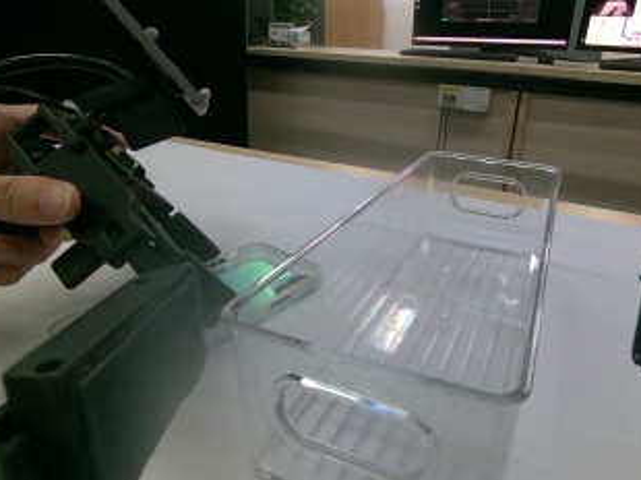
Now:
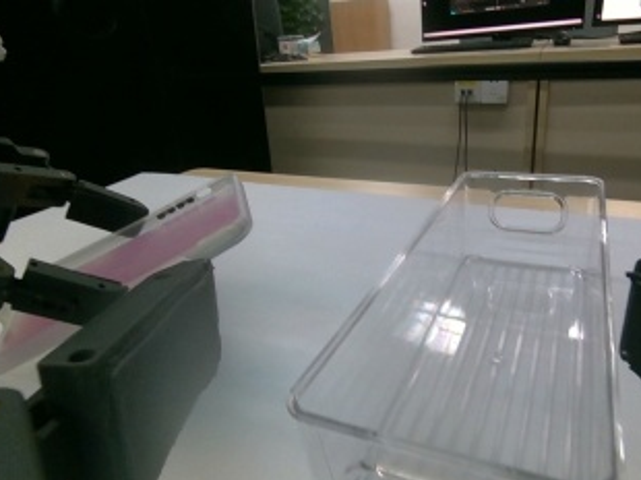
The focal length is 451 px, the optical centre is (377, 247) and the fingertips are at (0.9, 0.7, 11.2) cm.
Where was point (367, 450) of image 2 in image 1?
[297, 361]
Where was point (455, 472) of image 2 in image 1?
[382, 384]
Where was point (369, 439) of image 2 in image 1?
[300, 349]
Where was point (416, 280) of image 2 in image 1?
[373, 250]
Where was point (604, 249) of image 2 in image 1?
[555, 236]
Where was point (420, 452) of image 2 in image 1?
[350, 362]
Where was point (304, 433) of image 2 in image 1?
[236, 344]
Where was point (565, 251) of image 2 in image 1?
[521, 239]
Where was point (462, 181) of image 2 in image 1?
[426, 158]
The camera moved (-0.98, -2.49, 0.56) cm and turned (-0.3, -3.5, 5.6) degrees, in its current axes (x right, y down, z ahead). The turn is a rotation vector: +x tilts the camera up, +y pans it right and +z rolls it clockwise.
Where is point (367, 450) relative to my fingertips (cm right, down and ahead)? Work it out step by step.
In image 1: (297, 361)
Lens distortion: small
Without the rotation = (297, 361) rotated by (0.3, 3.5, -5.6) degrees = (336, 363)
Shift in y = 363 - 450 = -87 px
Pixels from centre = 363 - 247 = 116 px
Depth = (focal length · move down - pixels from centre · move ahead) / shift = (451 · (-2.49) - 116 · 0.56) / (-87) = (-1122.99 - 64.96) / (-87) = -1187.95 / (-87) = 13.7 cm
Right of the camera = (x - centre x) · depth / focal length = (367 - 377) · 13.7 / 451 = -0.3 cm
Down from the camera = (y - centre y) · depth / focal length = (450 - 247) · 13.7 / 451 = 6.2 cm
From the fingertips = (right, down, depth) - fingertips = (-0.3, 6.2, 13.7) - (0.9, 0.7, 11.2) = (-1.2, 5.5, 2.5) cm
Would the fingertips close on that exact spot? no
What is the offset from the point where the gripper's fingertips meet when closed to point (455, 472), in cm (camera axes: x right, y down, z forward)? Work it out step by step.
In image 1: (382, 384)
Lens distortion: small
Without the rotation = (382, 384) rotated by (0.3, 3.5, -5.6) degrees = (423, 379)
Shift in y = 379 - 472 = -93 px
Pixels from centre = 379 - 247 = 132 px
Depth = (focal length · move down - pixels from centre · move ahead) / shift = (451 · (-2.49) - 132 · 0.56) / (-93) = (-1122.99 - 73.92) / (-93) = -1196.91 / (-93) = 12.9 cm
Right of the camera = (x - centre x) · depth / focal length = (455 - 377) · 12.9 / 451 = 2.2 cm
Down from the camera = (y - centre y) · depth / focal length = (472 - 247) · 12.9 / 451 = 6.4 cm
From the fingertips = (right, down, depth) - fingertips = (2.2, 6.4, 12.9) - (0.9, 0.7, 11.2) = (1.3, 5.7, 1.7) cm
Would the fingertips close on that exact spot? no
